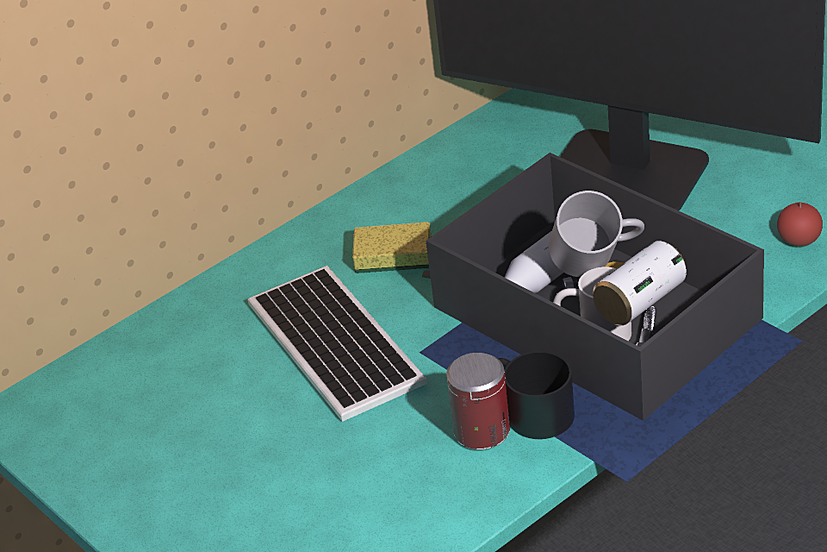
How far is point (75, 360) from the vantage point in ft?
8.896

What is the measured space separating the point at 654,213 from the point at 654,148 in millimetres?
301

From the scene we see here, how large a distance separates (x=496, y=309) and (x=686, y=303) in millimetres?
273

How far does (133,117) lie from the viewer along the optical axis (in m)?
2.625

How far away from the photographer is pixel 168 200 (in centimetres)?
273.4

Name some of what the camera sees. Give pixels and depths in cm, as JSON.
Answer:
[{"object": "monitor", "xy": [649, 72], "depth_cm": 277.9}, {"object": "can", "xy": [478, 401], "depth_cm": 242.5}]

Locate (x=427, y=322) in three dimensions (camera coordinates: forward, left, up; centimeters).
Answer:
(269.6, -2.0, -6.5)

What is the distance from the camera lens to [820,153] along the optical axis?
9.545 ft

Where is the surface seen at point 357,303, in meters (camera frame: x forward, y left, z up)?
(2.723, 0.079, -0.039)

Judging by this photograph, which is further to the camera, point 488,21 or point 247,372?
point 488,21

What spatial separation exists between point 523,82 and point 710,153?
1.021 ft

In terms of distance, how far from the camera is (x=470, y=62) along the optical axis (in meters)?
2.920

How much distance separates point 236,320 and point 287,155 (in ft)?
0.905

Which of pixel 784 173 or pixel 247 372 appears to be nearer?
pixel 247 372

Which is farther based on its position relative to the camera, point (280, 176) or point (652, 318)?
point (280, 176)

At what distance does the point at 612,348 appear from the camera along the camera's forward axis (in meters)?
2.459

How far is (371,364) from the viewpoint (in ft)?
8.569

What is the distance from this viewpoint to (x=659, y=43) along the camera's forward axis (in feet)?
8.988
